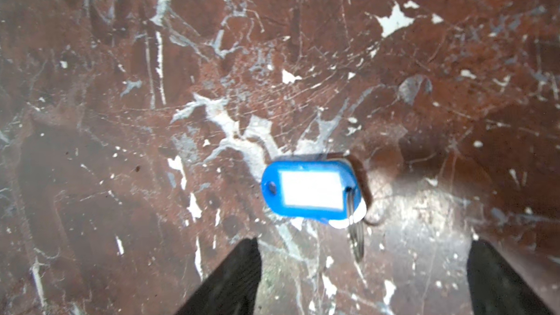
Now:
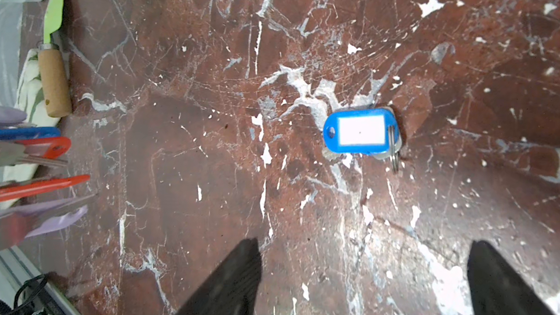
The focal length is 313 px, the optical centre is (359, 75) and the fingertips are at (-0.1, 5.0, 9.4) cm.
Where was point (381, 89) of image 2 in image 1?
[333, 133]
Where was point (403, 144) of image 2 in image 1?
[367, 207]
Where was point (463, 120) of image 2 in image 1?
[446, 181]
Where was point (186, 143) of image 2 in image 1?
[92, 185]
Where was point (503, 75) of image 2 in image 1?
[500, 125]
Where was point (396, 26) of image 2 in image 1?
[347, 48]
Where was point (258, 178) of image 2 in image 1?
[189, 234]
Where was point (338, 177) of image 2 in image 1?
[288, 240]
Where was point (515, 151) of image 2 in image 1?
[517, 224]
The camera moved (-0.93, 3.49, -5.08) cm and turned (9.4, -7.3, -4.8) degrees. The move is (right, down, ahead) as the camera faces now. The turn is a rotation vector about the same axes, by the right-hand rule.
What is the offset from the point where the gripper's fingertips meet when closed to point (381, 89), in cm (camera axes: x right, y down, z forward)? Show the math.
In image 1: (333, 133)
Lens distortion: small
Corrected for the turn = (333, 133) rotated by (-9.4, 7.3, 4.8) degrees = (366, 187)
Shift in y = 187 − 89 = 98 px
Pixels from centre = 187 − 75 = 112 px
Depth = (focal length × move down − pixels from centre × move ahead) ÷ shift = (313 × 3.49 − 112 × (-5.08)) ÷ 98 = (1092.37 − (-568.96)) ÷ 98 = 1661.33 ÷ 98 = 17.0 cm
Right of the camera = (x − centre x) × depth ÷ focal length = (381 − 359) × 17.0 ÷ 313 = 1.2 cm
Down from the camera = (y − centre y) × depth ÷ focal length = (89 − 75) × 17.0 ÷ 313 = 0.8 cm
Offset = (right, down, depth) − fingertips = (1.2, 0.8, 17.0) − (-0.1, 5.0, 9.4) = (1.3, -4.2, 7.6) cm
If I closed now, would that point be between the fingertips? no
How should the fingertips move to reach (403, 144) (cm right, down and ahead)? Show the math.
In image 1: (367, 207)
Lens distortion: small
Corrected for the turn = (367, 207) rotated by (-9.4, 7.3, 4.8) degrees = (395, 276)
Shift in y = 276 − 144 = 132 px
Pixels from centre = 276 − 75 = 201 px
Depth = (focal length × move down − pixels from centre × move ahead) ÷ shift = (313 × 3.49 − 201 × (-5.08)) ÷ 132 = (1092.37 − (-1021.08)) ÷ 132 = 2113.45 ÷ 132 = 16.0 cm
Right of the camera ≈ 2.2 cm
Down from the camera ≈ 3.3 cm
Offset = (right, down, depth) − fingertips = (2.2, 3.3, 16.0) − (-0.1, 5.0, 9.4) = (2.3, -1.7, 6.6) cm
If I closed now, would that point be between the fingertips? no
